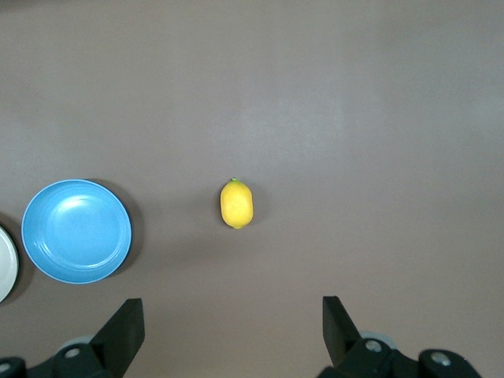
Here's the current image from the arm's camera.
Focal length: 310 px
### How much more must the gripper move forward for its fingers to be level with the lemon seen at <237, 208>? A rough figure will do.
15 inches

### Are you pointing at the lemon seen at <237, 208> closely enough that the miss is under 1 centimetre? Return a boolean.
false

